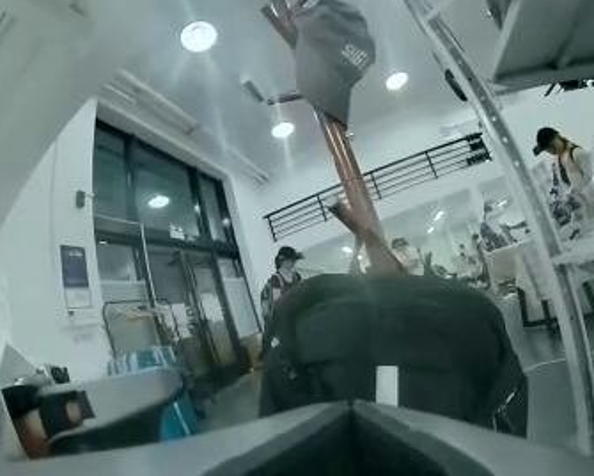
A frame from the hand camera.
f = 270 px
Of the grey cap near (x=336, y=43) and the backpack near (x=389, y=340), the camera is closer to the backpack.
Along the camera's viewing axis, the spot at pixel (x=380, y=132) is 574.8 cm out.
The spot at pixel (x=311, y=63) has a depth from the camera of 38.1 cm.
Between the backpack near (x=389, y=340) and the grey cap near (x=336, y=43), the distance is 42.4 cm.
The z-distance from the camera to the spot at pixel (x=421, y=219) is 507.0 cm.
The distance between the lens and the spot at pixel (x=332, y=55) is 37.5 cm.
